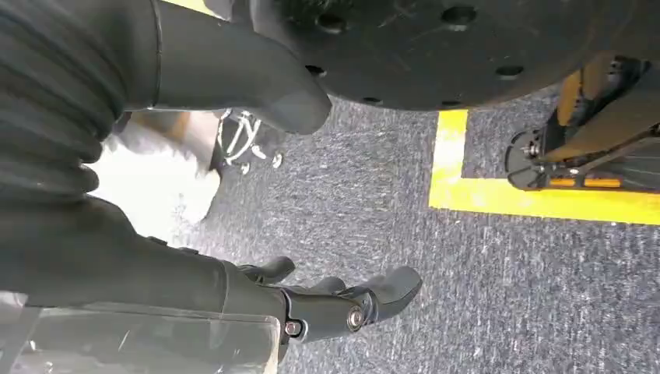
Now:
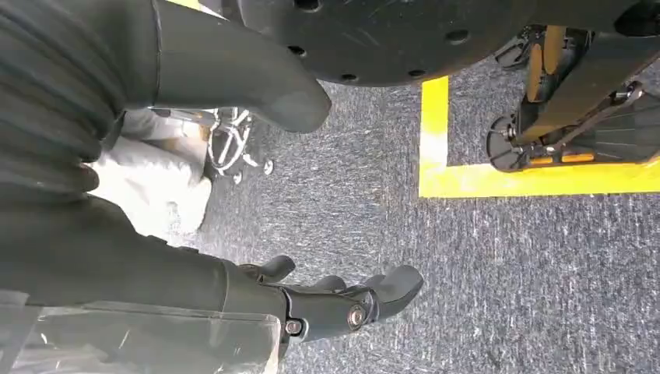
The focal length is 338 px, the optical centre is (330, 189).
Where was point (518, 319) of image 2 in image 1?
[522, 344]
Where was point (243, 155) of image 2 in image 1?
[253, 146]
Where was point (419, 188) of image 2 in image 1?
[429, 198]
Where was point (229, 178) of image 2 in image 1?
[236, 167]
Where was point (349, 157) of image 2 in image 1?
[359, 158]
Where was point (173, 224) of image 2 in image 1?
[179, 208]
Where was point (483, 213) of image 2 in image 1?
[495, 230]
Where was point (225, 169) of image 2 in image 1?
[233, 159]
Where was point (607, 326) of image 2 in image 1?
[617, 362]
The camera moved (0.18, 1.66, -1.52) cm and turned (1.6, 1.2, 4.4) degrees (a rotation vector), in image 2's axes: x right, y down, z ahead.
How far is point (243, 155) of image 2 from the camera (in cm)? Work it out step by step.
Same point in image 1: (253, 146)
Lens distortion: small
Corrected for the turn = (253, 146) rotated by (-1.6, -1.2, -4.4) degrees = (243, 162)
Parallax in y = 162 - 155 = 7 px, too small to triangulate
Estimated depth ≈ 76.3 cm
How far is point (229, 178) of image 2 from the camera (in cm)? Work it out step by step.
Same point in image 1: (236, 167)
Lens distortion: small
Corrected for the turn = (236, 167) rotated by (-1.6, -1.2, -4.4) degrees = (227, 184)
Parallax in y = 184 - 178 = 6 px, too small to triangulate
Estimated depth ≈ 80.0 cm
